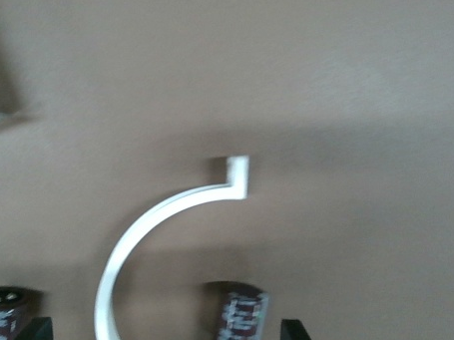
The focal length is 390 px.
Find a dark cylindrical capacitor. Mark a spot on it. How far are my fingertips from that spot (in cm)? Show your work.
Where the fingertips would meet: pixel (166, 339), depth ≈ 16.4 cm
Dark cylindrical capacitor: pixel (237, 336), depth ≈ 23.9 cm
Forward = object depth - fingertip depth = 23.9 - 16.4 = 7.5 cm
Right of the fingertips ≈ 4.0 cm
Down from the fingertips ≈ 2.6 cm
Distance = √(forward² + right² + down²) = √(7.5² + 4.0² + 2.6²) = 8.9 cm
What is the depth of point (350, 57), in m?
0.246
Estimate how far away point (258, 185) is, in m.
0.254
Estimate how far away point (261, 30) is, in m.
0.238
